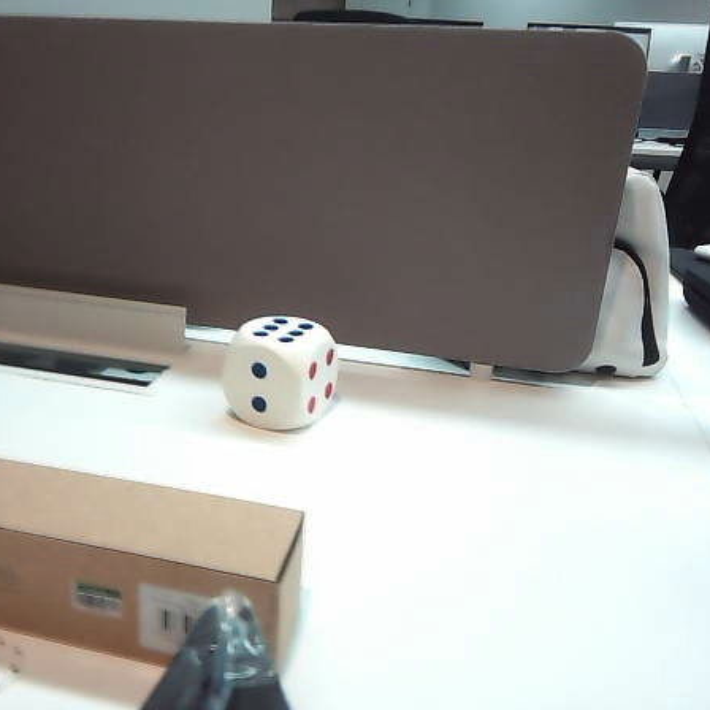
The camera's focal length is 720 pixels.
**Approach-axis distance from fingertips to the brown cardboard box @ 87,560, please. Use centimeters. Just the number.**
19.2

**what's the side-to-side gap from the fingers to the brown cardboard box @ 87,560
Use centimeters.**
left 10.3

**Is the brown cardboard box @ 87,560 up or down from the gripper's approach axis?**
down

